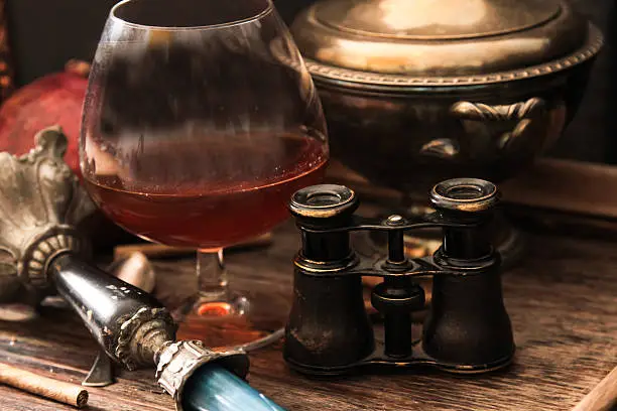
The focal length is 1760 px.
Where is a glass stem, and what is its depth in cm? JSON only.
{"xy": [212, 275], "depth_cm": 87.1}
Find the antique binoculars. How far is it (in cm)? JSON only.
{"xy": [452, 273], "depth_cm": 78.6}
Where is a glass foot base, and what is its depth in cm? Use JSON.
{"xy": [224, 323], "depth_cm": 86.1}
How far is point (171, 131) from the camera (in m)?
0.816
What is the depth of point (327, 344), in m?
0.796
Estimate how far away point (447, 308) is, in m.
0.790
